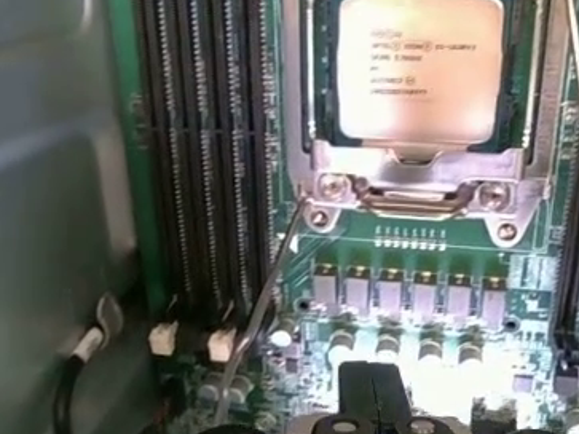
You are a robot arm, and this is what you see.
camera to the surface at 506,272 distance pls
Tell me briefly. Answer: 18.8 cm from the camera.
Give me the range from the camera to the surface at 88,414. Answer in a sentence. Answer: That's 19.9 cm.
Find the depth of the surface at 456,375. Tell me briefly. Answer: About 20.6 cm.
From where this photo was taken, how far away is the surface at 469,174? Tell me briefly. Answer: Maybe 17.1 cm.
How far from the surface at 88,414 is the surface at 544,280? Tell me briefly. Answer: Looks like 14.6 cm.
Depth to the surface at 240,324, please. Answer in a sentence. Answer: It's roughly 21.0 cm from the lens.
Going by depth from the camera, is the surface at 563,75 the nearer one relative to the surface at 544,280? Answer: yes
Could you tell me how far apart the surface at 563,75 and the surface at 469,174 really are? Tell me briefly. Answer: Roughly 3.6 cm.
